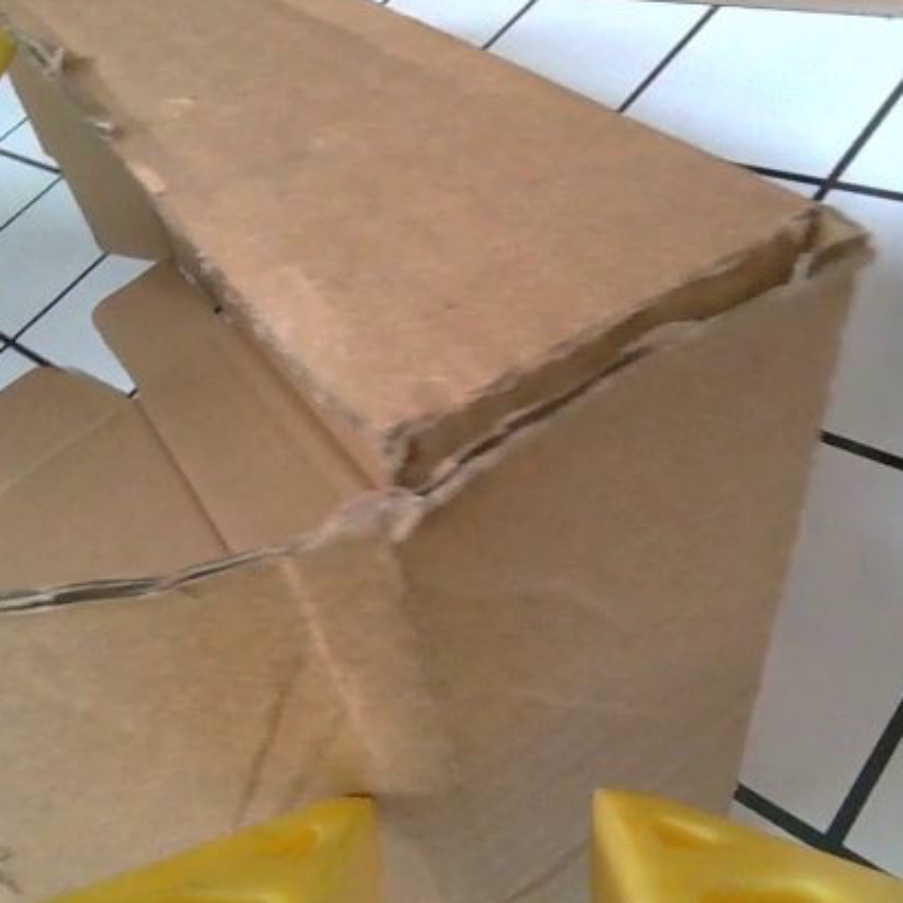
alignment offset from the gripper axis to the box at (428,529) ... 0.2 inches left, 1.6 inches up
